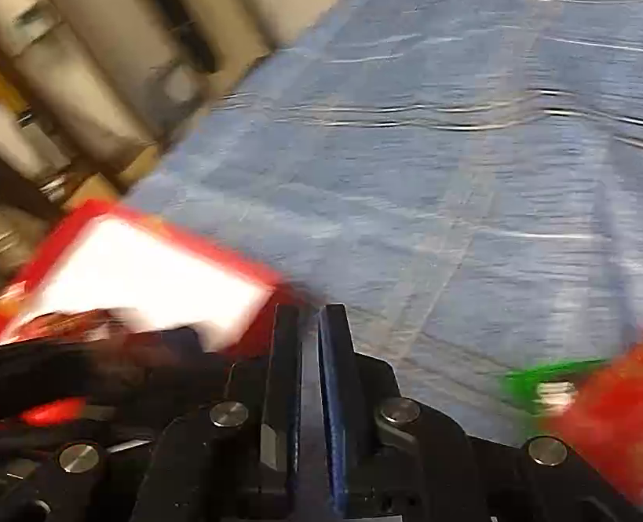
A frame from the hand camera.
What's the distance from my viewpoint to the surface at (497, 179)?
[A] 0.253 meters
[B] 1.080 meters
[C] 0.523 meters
A
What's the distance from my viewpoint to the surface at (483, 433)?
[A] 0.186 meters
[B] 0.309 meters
A
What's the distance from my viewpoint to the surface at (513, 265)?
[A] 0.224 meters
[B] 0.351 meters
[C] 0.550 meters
A
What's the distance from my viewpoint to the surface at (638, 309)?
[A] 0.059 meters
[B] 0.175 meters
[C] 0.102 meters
B
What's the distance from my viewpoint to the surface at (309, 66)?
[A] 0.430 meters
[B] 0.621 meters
A
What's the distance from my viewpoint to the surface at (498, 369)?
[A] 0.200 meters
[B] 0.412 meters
A
